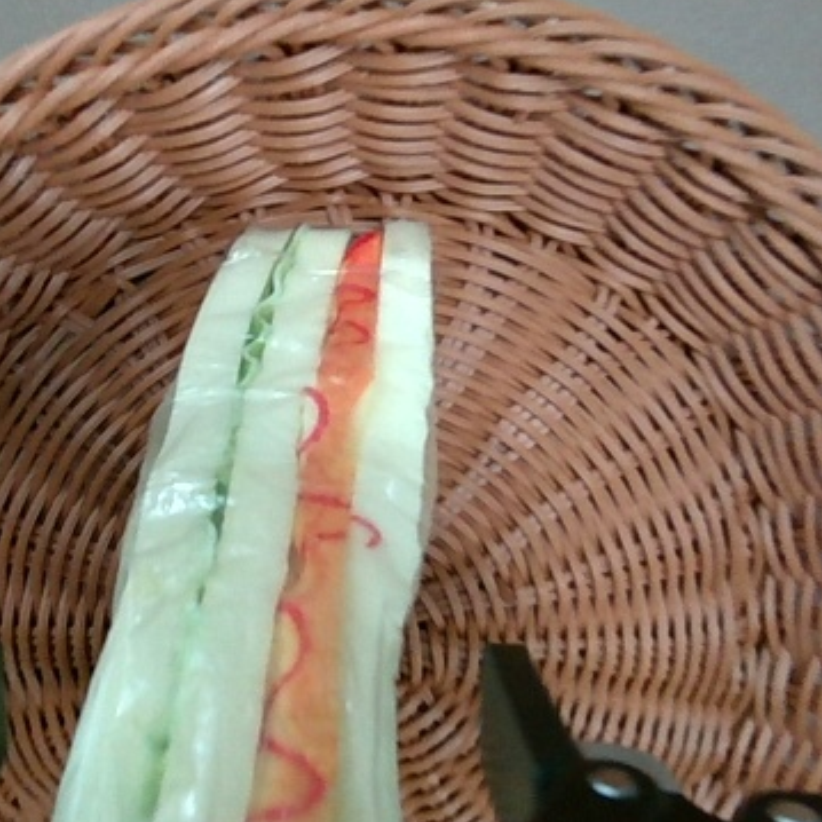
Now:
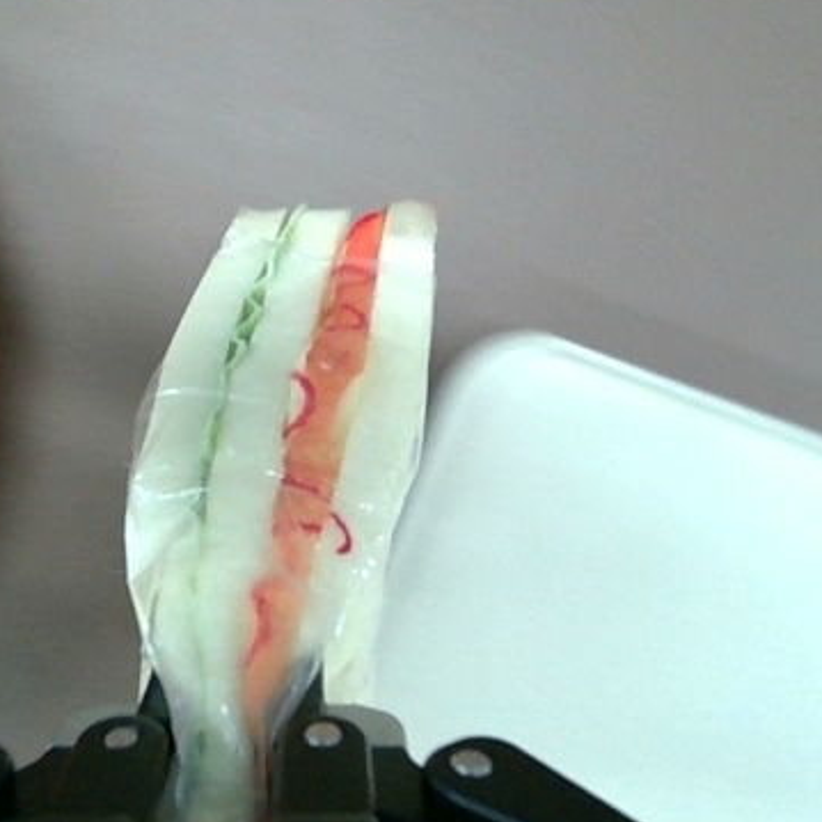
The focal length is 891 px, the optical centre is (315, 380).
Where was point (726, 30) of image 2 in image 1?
out of view
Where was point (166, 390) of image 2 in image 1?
moved
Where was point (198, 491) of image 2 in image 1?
moved
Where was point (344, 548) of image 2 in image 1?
moved
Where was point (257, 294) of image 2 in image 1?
moved
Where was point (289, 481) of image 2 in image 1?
moved
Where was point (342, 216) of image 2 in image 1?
moved
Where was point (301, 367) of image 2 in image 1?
moved
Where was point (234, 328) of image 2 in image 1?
moved
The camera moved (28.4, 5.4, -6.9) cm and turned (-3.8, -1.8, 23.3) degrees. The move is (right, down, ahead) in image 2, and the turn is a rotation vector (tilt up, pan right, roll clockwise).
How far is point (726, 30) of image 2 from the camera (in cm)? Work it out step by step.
In image 1: out of view, so can't triangulate
Depth by eye ≈ 31.1 cm
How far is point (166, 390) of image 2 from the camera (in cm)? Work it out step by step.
In image 1: it moved, so can't triangulate
Depth by eye ≈ 15.4 cm
